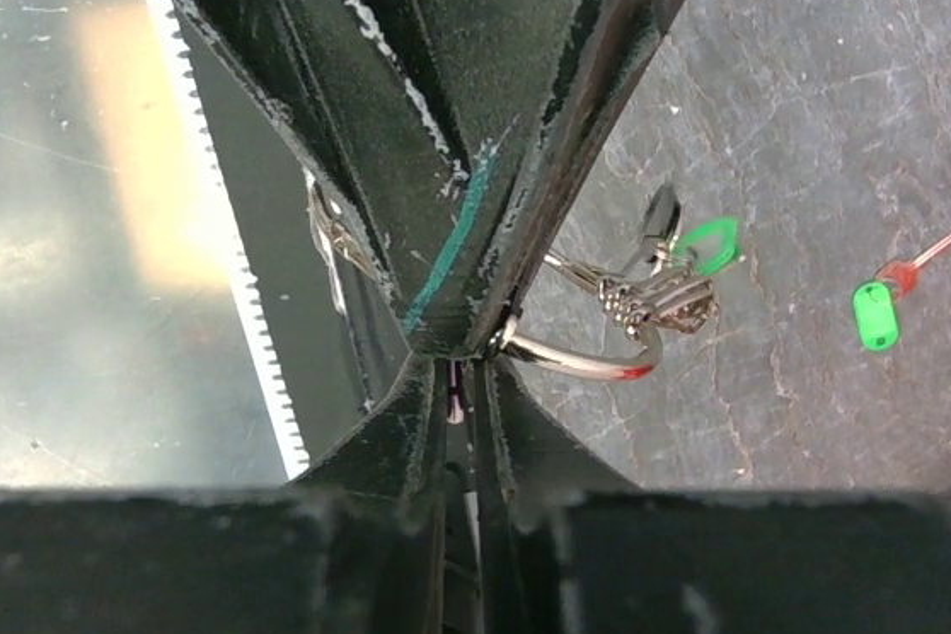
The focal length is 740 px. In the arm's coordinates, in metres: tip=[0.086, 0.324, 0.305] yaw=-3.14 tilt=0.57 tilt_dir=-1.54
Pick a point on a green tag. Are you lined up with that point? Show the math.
Green tag: at (873, 300)
Going straight down, the gripper lands at: (474, 139)
Gap right in the image ≈ 0.247 m
Gap up in the image ≈ -0.099 m
Image right, in the arm's axes = (cos(yaw), sin(yaw)) = (cos(-3.14), sin(-3.14)) = (-1.000, -0.002)
Image up, in the arm's axes = (-sin(yaw), cos(yaw)) = (0.002, -1.000)
Move = gap right * image right + gap up * image up = 0.247 * (-1.000, -0.002) + (-0.099) * (0.002, -1.000) = (-0.247, 0.099) m
Goal = tip + move = (0.086, 0.324) + (-0.247, 0.099) = (-0.161, 0.423) m
Distance to move = sqrt((-0.247)^2 + 0.099^2) = 0.266 m
Lined up (within 0.02 m)? 0.266 >= 0.02, so no
